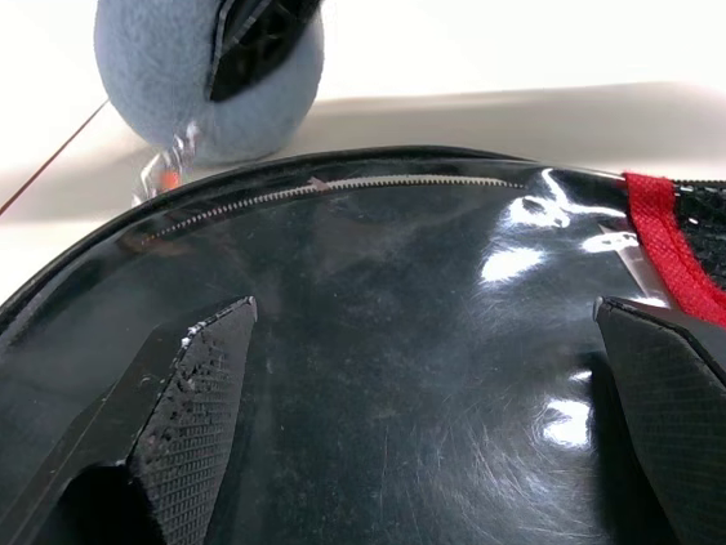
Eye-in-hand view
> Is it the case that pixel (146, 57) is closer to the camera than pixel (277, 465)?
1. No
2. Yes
1. No
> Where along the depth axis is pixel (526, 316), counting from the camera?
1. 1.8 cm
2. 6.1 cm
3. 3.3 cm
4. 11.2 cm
4. 11.2 cm
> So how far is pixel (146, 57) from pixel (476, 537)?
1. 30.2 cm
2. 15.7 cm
2. 15.7 cm
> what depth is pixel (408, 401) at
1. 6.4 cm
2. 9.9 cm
2. 9.9 cm
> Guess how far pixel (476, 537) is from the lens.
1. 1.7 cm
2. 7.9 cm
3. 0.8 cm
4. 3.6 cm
2. 7.9 cm
